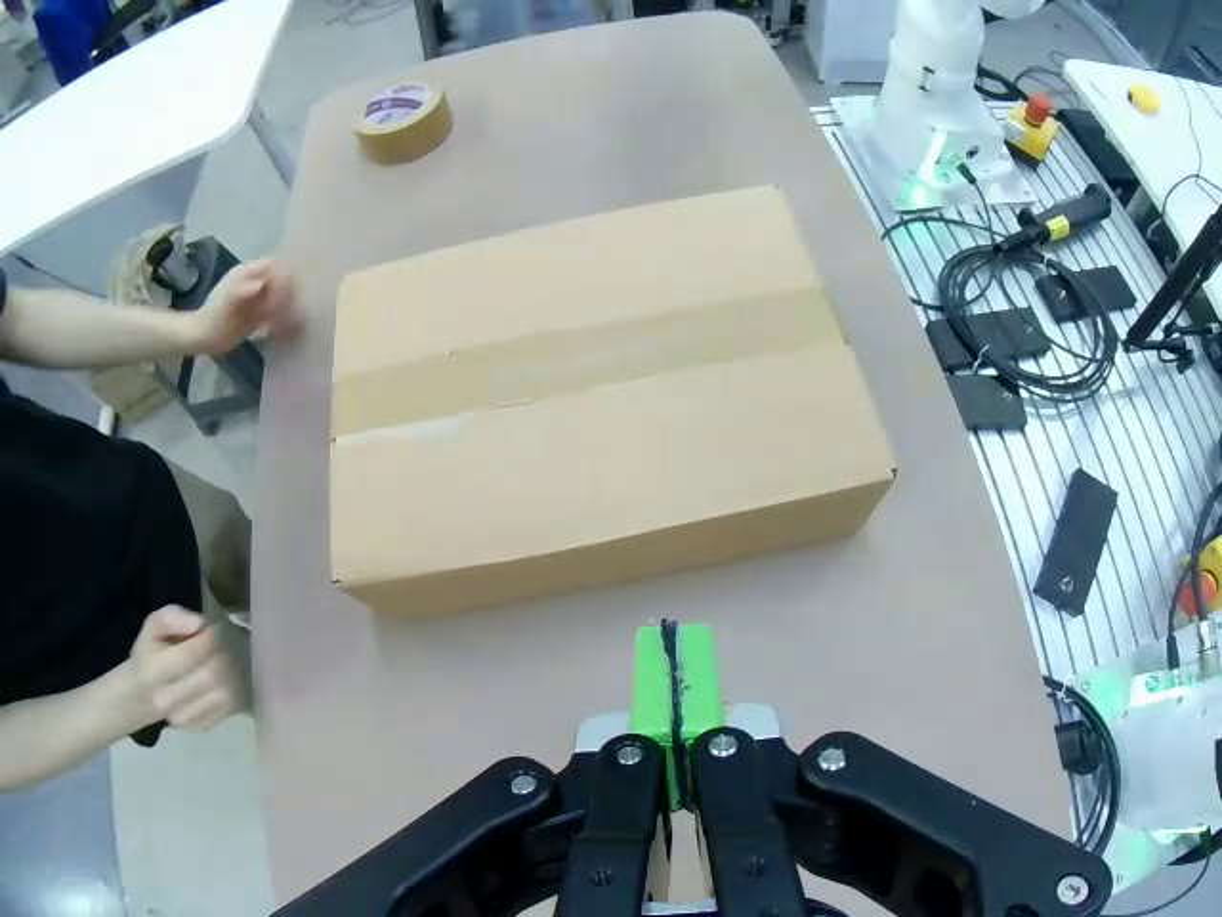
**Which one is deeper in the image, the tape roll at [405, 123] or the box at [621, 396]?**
The tape roll, by depth.

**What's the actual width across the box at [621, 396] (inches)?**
That'd be about 13.8 inches.

